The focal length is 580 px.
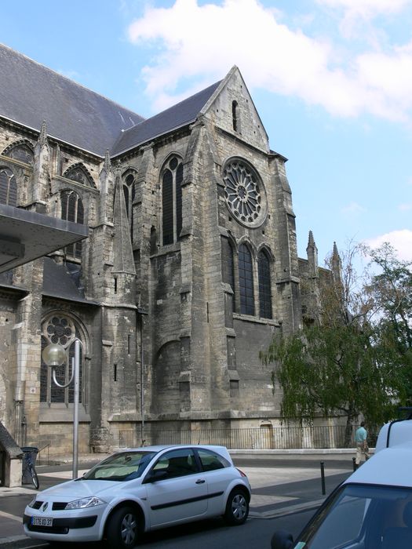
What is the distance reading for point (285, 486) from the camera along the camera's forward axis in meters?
12.0

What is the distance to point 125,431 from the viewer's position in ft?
72.9

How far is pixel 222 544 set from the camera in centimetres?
674

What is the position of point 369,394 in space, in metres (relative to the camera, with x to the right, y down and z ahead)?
(5.48, 4.04, 19.42)

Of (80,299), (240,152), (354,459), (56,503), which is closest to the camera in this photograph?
(56,503)

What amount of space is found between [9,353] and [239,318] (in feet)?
32.3

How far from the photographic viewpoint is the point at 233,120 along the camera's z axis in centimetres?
2884

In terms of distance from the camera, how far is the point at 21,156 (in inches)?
1044

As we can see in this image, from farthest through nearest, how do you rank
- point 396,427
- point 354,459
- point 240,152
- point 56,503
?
point 240,152 → point 354,459 → point 56,503 → point 396,427

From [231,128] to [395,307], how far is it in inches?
486

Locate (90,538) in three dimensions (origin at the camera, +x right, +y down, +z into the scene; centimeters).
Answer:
(-129, 294, 645)

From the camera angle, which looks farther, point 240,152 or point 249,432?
point 240,152

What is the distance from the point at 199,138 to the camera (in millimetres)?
25703

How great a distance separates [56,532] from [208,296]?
1760 centimetres

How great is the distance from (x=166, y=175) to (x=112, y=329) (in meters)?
8.28

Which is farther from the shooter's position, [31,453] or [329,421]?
[329,421]

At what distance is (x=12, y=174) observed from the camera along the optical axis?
24547 millimetres

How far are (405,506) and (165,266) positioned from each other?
22.8m

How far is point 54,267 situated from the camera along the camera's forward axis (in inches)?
967

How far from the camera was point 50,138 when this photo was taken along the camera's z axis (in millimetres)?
27078

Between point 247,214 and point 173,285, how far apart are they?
229 inches

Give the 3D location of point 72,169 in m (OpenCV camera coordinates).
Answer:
(-6.55, -5.19, 28.44)
